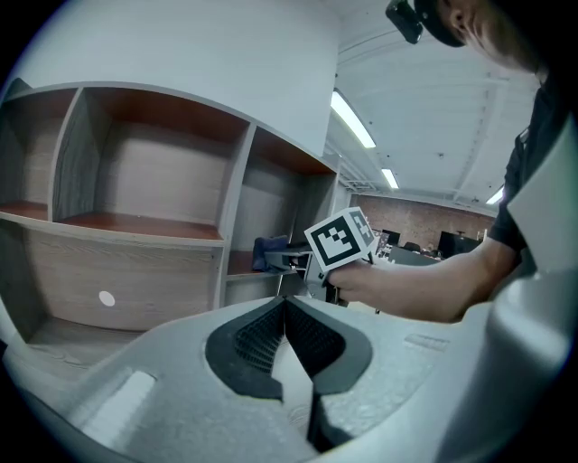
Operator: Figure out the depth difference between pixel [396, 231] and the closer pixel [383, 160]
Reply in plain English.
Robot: Something like 51.6 inches.
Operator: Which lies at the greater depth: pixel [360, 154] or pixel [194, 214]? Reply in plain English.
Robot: Looks like pixel [360, 154].
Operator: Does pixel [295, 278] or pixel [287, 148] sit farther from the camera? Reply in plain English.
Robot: Pixel [295, 278] is further away.
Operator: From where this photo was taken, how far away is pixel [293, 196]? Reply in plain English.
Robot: About 17.7 inches from the camera.
